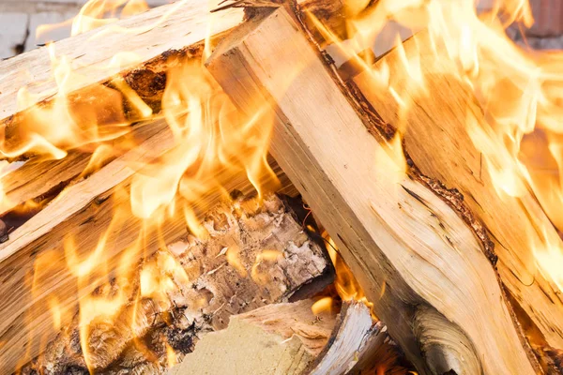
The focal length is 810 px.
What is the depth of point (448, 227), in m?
0.601
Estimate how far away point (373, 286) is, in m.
0.623
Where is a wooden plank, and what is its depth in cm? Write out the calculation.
Pixel: (372, 206)
Opposite edges: (237, 29), (499, 372)
Apparent span = sqrt((499 - 237)**2 + (372 - 29)**2) = 432 px
Actual span ~ 32.0 cm
Distance = focal length * actual span / apparent span = 810 * 32.0 / 432 = 60.0 cm
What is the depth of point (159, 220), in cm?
70.8
